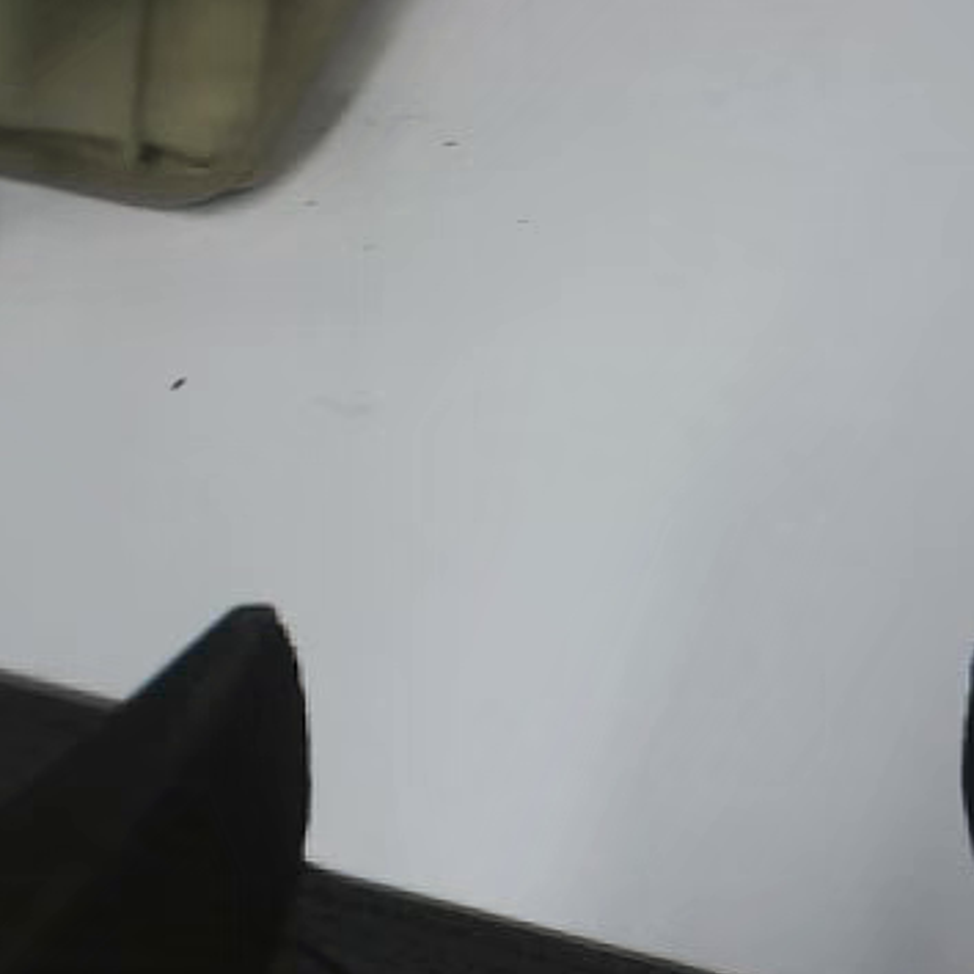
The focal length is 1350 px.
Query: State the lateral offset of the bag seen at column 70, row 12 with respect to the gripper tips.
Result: left by 5.8 in
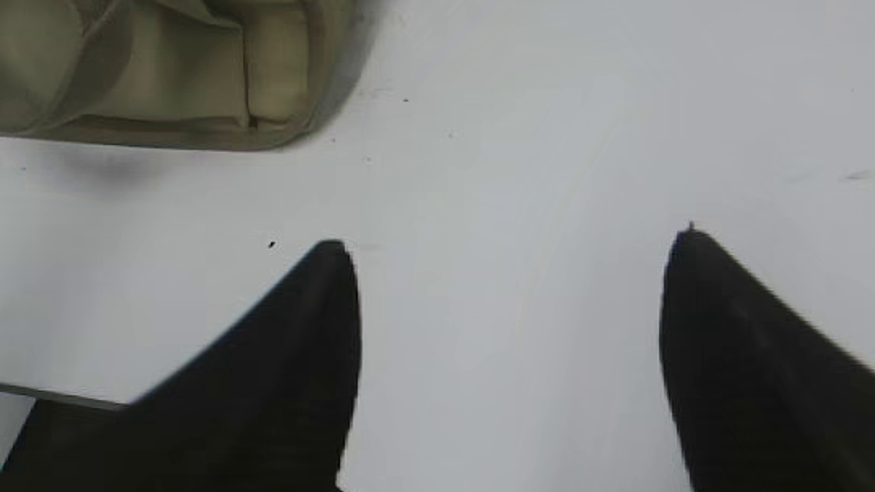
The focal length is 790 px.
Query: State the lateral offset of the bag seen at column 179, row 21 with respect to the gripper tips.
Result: left by 6.2 in
